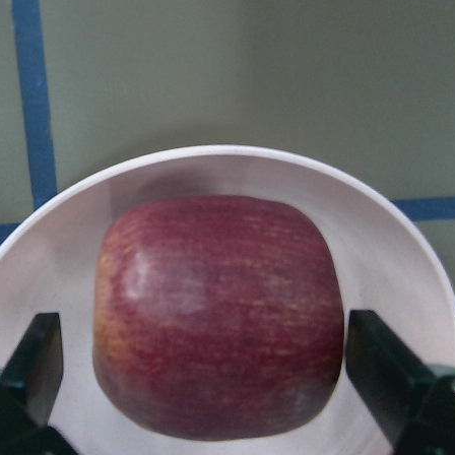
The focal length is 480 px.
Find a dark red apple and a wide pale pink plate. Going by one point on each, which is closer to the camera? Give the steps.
Dark red apple: pixel (217, 345), depth ≈ 11.6 cm
Wide pale pink plate: pixel (42, 271), depth ≈ 17.8 cm
Depths: 11.6 < 17.8
Closer to the camera: dark red apple
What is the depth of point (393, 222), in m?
0.169
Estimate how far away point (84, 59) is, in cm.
17.2
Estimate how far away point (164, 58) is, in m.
0.174
